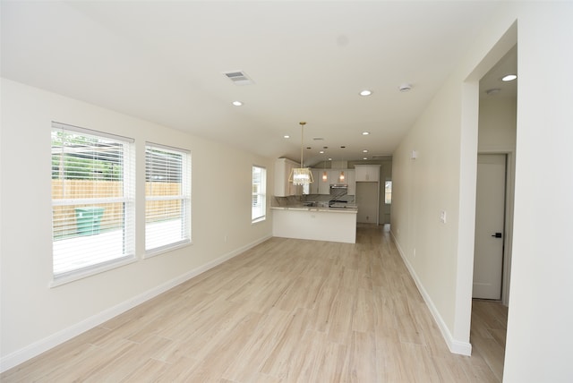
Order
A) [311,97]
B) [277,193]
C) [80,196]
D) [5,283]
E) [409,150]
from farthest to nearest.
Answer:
[277,193] → [409,150] → [311,97] → [80,196] → [5,283]

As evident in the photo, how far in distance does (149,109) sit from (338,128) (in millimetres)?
3248

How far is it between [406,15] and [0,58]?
289 cm

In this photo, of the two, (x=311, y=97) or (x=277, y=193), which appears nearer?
(x=311, y=97)

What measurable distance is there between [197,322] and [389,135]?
4.95 metres

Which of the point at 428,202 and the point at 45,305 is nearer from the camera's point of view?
the point at 45,305

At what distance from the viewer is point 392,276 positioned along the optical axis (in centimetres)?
418

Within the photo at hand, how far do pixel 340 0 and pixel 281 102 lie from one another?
6.16 feet

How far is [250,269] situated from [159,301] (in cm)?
163

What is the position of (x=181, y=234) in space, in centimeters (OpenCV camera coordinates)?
(-172, 71, 390)

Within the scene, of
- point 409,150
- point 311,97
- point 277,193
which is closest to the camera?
point 311,97

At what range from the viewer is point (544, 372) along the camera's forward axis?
3.39 feet

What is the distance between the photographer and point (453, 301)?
2232 mm

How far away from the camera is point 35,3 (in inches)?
59.2

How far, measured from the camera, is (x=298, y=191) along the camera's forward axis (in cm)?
834

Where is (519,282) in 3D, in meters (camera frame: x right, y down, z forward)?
(1.22, 0.48, 1.25)

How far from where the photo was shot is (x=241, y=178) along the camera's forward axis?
547 cm

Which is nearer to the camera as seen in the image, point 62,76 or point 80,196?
point 62,76

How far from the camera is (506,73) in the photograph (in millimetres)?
2324

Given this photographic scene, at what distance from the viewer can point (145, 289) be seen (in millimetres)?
3158

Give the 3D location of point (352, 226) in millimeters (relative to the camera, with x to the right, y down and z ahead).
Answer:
(1817, 976, 6570)

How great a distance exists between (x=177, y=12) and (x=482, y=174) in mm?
3964

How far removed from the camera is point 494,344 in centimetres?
231
